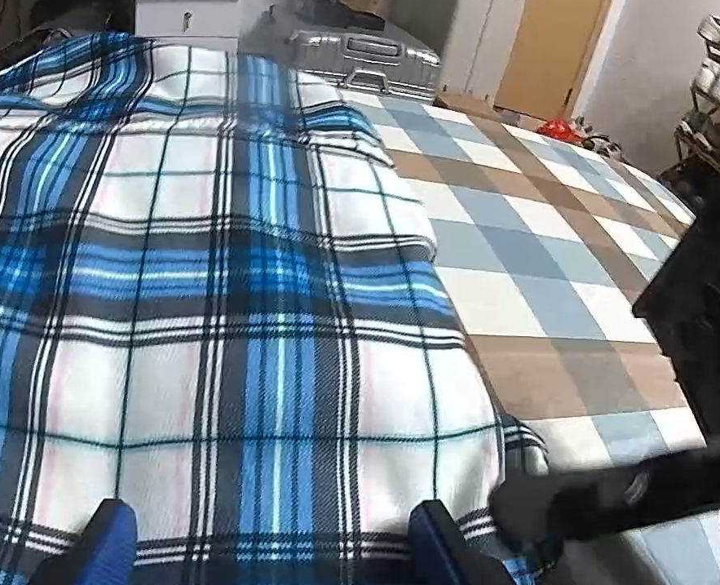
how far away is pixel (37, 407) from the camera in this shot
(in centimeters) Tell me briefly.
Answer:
Depth: 10.7 cm.
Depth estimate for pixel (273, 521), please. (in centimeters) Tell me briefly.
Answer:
Somewhere near 10.5 cm.
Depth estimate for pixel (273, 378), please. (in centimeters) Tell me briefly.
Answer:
Estimated at 12.7 cm.
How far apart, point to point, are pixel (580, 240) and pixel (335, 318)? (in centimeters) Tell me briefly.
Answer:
approx 24.7 cm
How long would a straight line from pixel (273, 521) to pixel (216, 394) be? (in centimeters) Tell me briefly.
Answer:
Around 3.5 cm.
